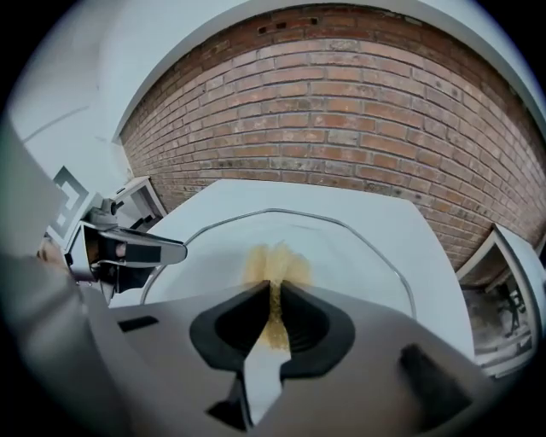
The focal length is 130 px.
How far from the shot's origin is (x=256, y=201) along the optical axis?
1.301 feet

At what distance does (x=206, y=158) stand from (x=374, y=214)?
85.9 centimetres

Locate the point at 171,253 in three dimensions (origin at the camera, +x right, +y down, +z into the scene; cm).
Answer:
(-12.9, 4.5, 13.3)

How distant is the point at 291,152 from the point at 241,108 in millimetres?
302

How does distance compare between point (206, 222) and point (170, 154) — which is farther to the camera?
point (170, 154)

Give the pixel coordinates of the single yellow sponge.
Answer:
(273, 262)

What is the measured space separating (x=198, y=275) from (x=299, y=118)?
579mm

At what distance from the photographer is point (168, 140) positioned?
0.704 m

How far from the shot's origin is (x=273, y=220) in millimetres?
316

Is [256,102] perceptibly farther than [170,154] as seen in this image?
No

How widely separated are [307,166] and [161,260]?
21.87 inches

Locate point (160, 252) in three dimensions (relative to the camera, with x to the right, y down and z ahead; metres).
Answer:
(-0.135, 0.041, 0.122)

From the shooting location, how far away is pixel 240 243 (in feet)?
0.873

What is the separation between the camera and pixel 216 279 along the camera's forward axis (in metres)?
0.203

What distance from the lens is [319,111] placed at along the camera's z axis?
1.222 ft

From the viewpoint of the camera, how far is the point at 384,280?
0.548ft

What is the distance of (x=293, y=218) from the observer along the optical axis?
12.41 inches
